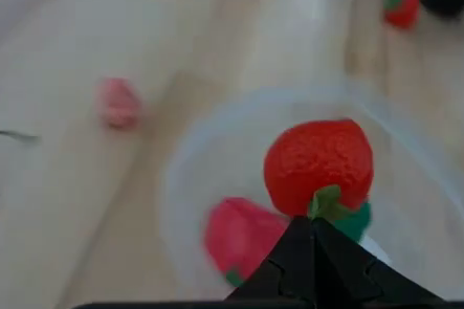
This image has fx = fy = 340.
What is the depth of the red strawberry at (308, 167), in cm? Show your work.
Actual size ≈ 4.1 cm
Opposite edges: (263, 172), (372, 161)
Size in the image = √((372 − 263)² + (172 − 161)²) = 110 px
Depth = focal length × actual size ÷ size in the image = 340 × 4.1 ÷ 110 = 12.7 cm
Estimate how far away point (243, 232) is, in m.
0.165
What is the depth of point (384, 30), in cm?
42.2
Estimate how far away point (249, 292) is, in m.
0.061
